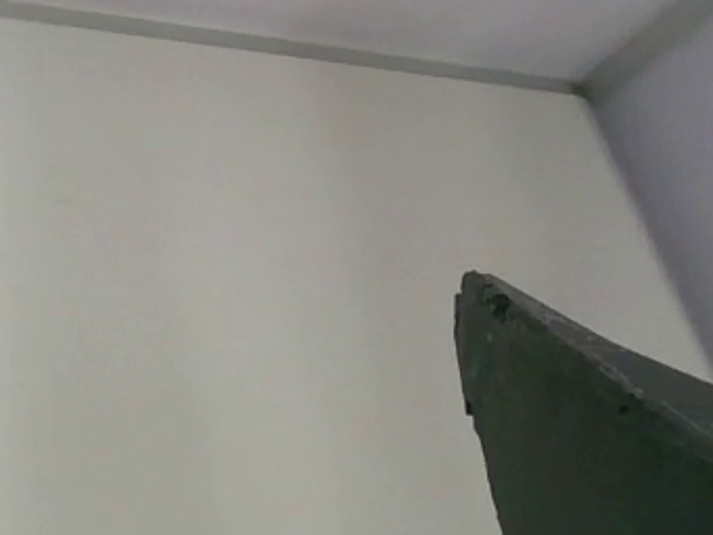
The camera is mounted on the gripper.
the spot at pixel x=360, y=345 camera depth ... 743 mm.
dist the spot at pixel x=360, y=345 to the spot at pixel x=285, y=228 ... 113 mm.
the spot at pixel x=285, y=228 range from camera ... 755 mm.
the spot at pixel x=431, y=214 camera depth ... 860 mm.
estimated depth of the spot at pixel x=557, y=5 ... 973 mm.
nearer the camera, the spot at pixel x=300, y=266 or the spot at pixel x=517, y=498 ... The spot at pixel x=517, y=498.
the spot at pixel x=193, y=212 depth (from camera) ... 710 mm.
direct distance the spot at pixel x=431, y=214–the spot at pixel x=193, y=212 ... 248 mm.
